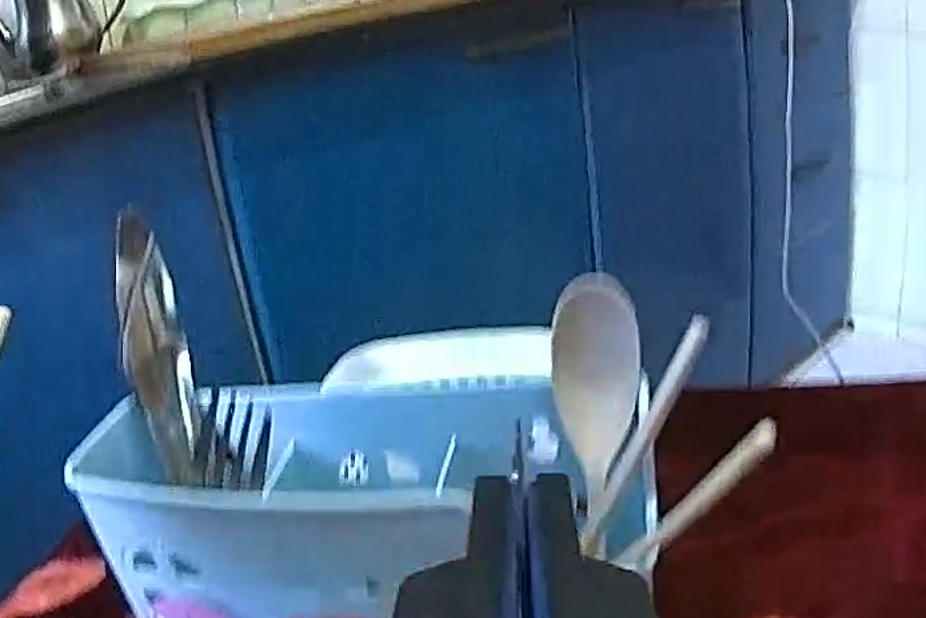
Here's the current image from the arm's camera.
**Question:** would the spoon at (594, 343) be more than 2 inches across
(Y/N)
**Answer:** N.

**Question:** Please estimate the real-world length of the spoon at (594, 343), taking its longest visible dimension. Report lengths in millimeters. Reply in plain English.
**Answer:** In real life, the spoon at (594, 343) is about 72 millimeters long.

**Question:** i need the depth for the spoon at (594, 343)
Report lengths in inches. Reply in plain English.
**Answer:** The spoon at (594, 343) appears at a camera distance of 10.0 inches.

